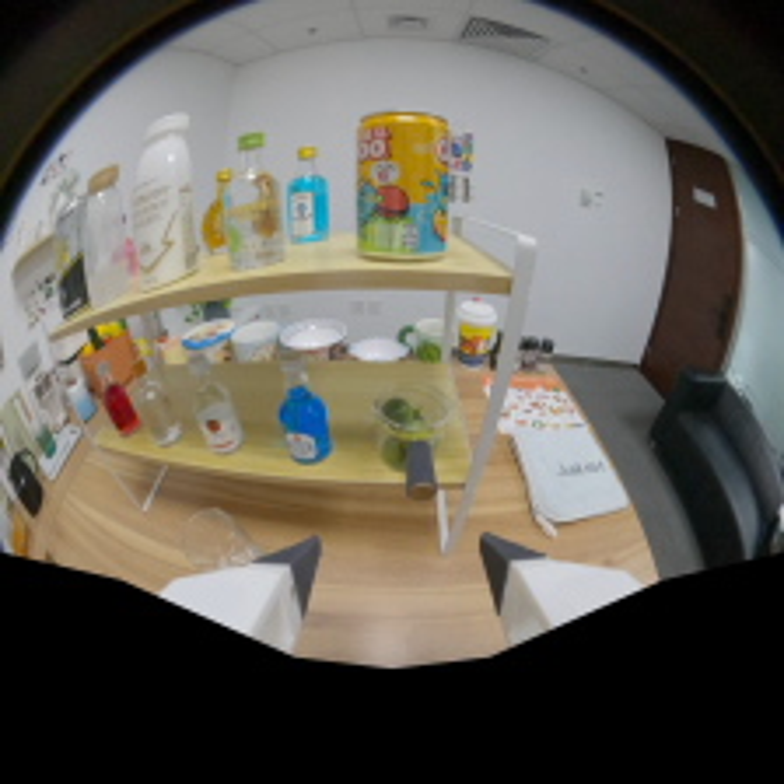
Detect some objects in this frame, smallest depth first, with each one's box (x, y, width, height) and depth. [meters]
yellow beverage can: [357, 112, 91, 147], 0.121 m
clear glass bottle: [224, 133, 60, 137], 0.153 m
blue liquid bottle: [287, 147, 42, 98], 0.216 m
clear glass bottle: [203, 168, 28, 88], 0.231 m
blue liquid bottle: [280, 357, 52, 109], 0.233 m
clear glass bottle: [189, 354, 56, 101], 0.234 m
clear glass bottle: [133, 354, 49, 94], 0.236 m
clear glass cup: [182, 508, 80, 62], 0.250 m
glass pot with handle: [371, 385, 84, 115], 0.262 m
white bowl: [280, 318, 66, 42], 0.677 m
white bowl: [350, 336, 60, 28], 0.696 m

